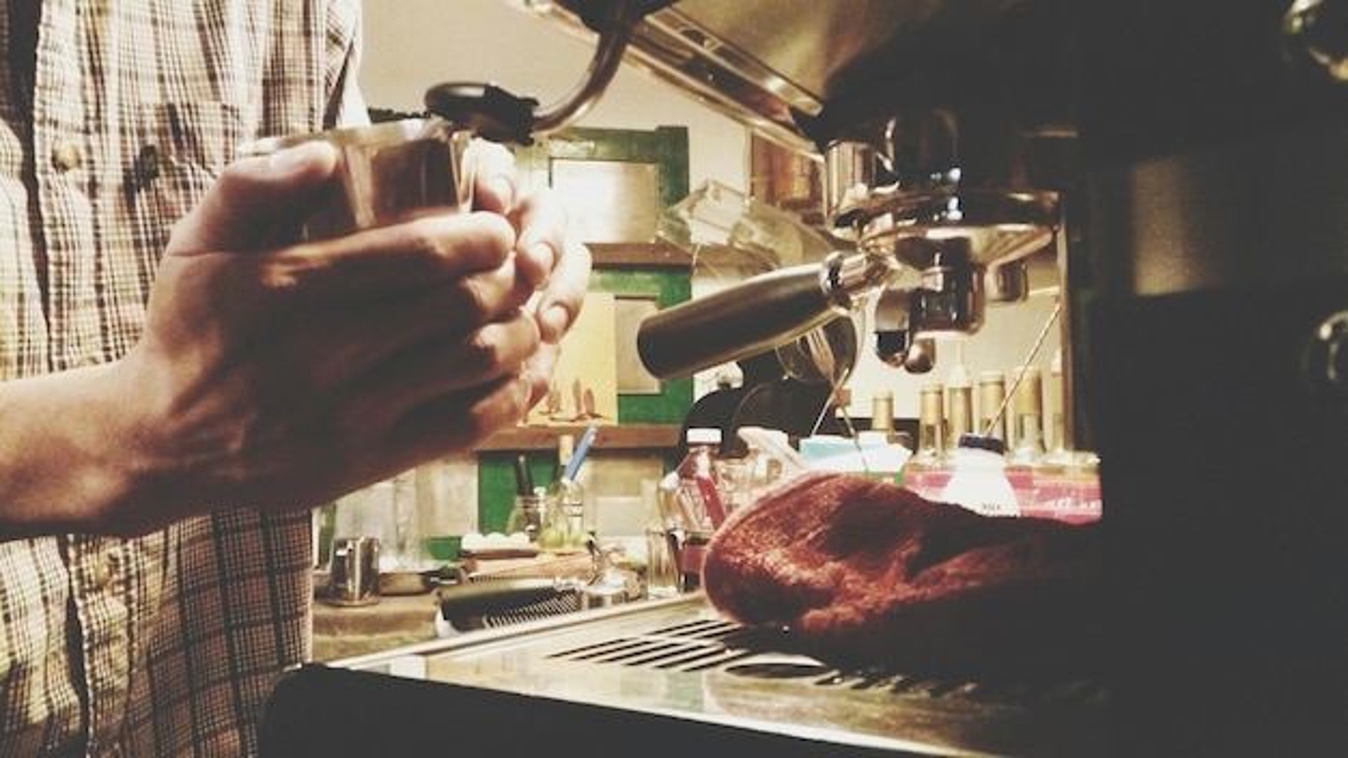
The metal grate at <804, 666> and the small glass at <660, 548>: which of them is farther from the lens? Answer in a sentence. Measured from the camera, the farther of the metal grate at <804, 666> and the small glass at <660, 548> is the small glass.
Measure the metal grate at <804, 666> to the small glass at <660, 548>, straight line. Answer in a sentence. The segment joining the metal grate at <804, 666> and the small glass at <660, 548> has a length of 95.8 cm.
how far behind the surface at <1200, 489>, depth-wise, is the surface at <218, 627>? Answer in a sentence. Measured from the camera, the surface at <218, 627> sits behind the surface at <1200, 489> by 40.8 cm.
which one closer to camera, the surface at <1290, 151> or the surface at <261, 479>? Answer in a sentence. Between the surface at <1290, 151> and the surface at <261, 479>, the lens is nearest to the surface at <1290, 151>.
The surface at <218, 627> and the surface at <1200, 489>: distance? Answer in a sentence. The distance of the surface at <218, 627> from the surface at <1200, 489> is about 63.4 cm.
